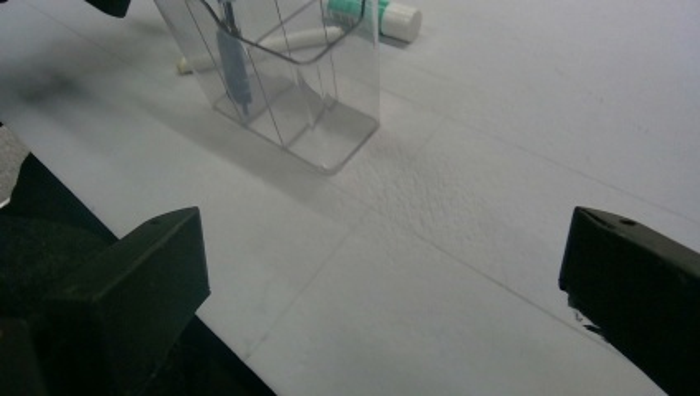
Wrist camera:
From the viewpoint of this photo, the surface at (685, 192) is 8.1 inches away.
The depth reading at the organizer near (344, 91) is 7.7 inches.
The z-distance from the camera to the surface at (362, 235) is 8.2 inches.
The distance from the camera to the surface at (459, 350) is 6.7 inches.
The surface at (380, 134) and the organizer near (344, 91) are 2.4 inches apart.
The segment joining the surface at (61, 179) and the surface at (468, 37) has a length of 13.2 inches.
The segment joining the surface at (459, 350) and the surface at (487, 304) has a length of 1.1 inches.
